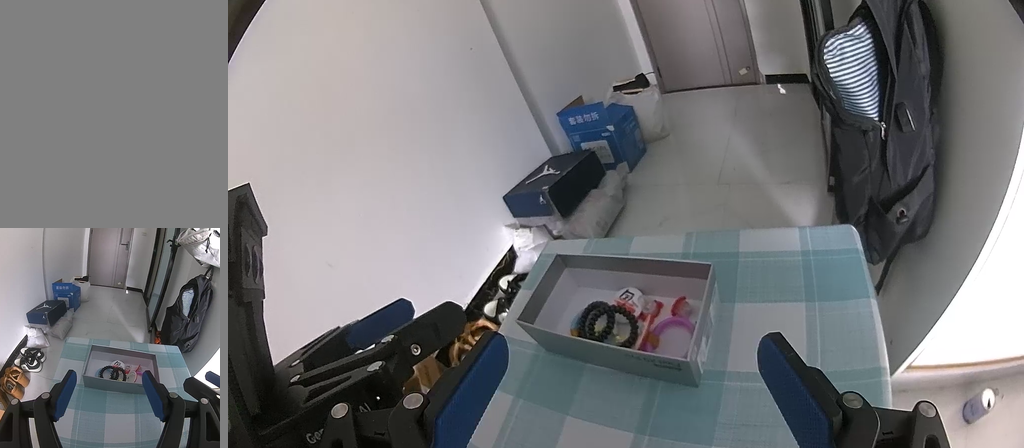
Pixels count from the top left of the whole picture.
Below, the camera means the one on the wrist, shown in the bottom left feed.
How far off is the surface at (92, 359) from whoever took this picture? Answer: ~33.4 cm.
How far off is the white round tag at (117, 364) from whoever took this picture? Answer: ~32.4 cm.
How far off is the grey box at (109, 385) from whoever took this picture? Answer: ~24.8 cm.
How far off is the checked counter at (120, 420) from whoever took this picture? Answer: ~21.6 cm.
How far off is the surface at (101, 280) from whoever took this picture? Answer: ~227.2 cm.
